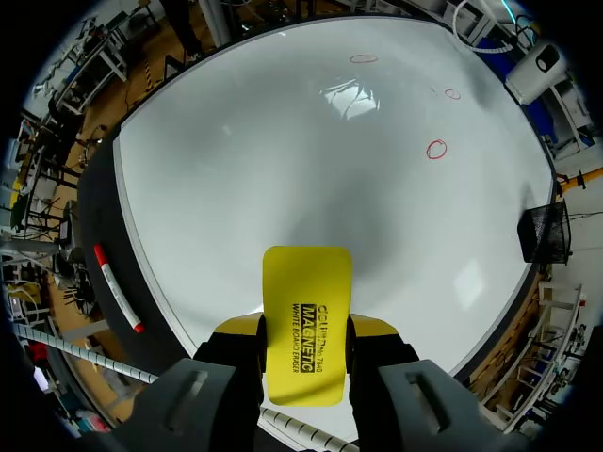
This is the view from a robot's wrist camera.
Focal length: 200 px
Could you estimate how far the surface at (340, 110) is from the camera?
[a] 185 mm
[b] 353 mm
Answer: [a] 185 mm
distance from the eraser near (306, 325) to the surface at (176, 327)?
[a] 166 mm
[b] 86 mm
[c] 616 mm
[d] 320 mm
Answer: [a] 166 mm
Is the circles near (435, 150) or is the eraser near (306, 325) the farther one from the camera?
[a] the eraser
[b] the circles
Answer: [b] the circles
